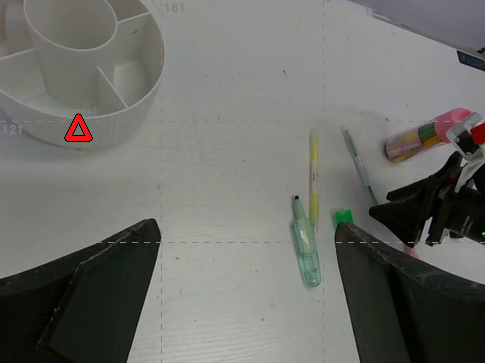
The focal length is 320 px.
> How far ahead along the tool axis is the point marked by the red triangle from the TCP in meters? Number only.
0.126
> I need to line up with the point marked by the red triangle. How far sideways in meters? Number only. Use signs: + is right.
-0.143
